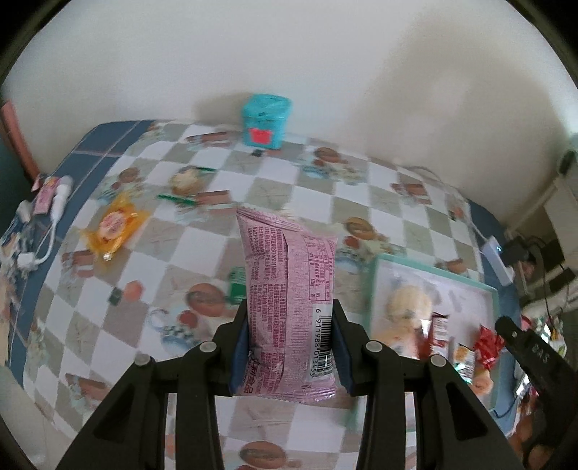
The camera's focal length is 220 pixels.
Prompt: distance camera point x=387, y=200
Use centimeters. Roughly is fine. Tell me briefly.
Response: Depth: 37 centimeters.

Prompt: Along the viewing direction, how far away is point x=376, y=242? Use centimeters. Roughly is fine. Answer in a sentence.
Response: The camera is 32 centimeters from point x=376, y=242.

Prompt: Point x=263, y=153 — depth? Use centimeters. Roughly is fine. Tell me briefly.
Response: Looks like 39 centimeters.

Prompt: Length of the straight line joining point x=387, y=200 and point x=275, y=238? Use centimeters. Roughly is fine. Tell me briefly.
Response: About 34 centimeters.

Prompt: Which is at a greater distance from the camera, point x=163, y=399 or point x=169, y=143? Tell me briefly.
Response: Looks like point x=169, y=143.

